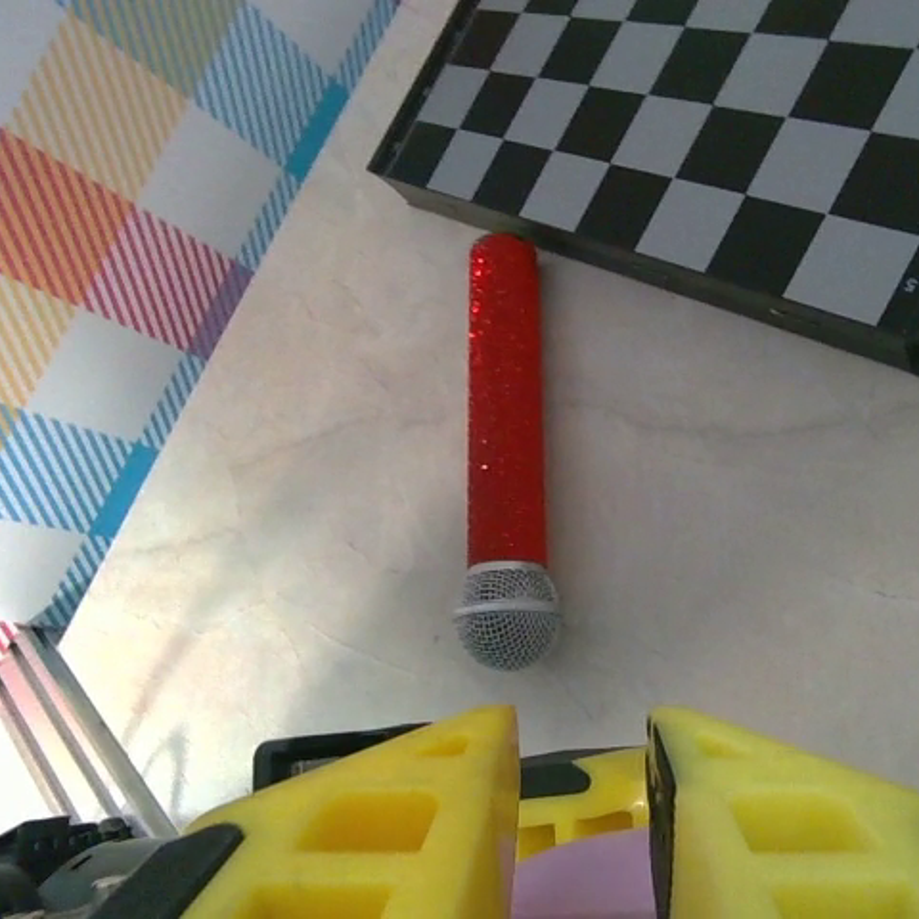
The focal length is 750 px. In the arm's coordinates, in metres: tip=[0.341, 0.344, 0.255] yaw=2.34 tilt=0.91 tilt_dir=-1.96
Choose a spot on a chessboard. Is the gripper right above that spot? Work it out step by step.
Chessboard: pixel (772, 134)
Where the gripper would land: (864, 738)
Gap right in the picture: about 0.002 m
Gap up in the picture: about 0.255 m
Picture right, in the arm's axes = (cos(yaw), sin(yaw)) = (cos(2.34), sin(2.34)) = (-0.696, 0.718)
Picture up, in the arm's axes = (-sin(yaw), cos(yaw)) = (-0.718, -0.696)
Move = gap right * picture right + gap up * picture up = 0.002 * (-0.696, 0.718) + 0.255 * (-0.718, -0.696) = (-0.184, -0.176) m
New position = tip + move = (0.341, 0.344) + (-0.184, -0.176) = (0.157, 0.168) m
Length of the move = sqrt((-0.184)^2 + (-0.176)^2) = 0.255 m
Lined up (within 0.02 m)? 0.255 >= 0.02, so no
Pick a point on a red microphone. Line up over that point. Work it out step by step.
Red microphone: pixel (506, 441)
Where the gripper would land: (864, 738)
Gap right in the picture: about -0.145 m
Gap up in the picture: about 0.141 m
Picture right, in the arm's axes = (cos(yaw), sin(yaw)) = (cos(2.34), sin(2.34)) = (-0.696, 0.718)
Picture up, in the arm's axes = (-sin(yaw), cos(yaw)) = (-0.718, -0.696)
Move = gap right * picture right + gap up * picture up = -0.145 * (-0.696, 0.718) + 0.141 * (-0.718, -0.696) = (0.000, -0.202) m
New position = tip + move = (0.341, 0.344) + (0.000, -0.202) = (0.341, 0.142) m
Length of the move = sqrt(0.000^2 + (-0.202)^2) = 0.202 m
Lined up before moving (within 0.02 m)? 0.202 >= 0.02, so no
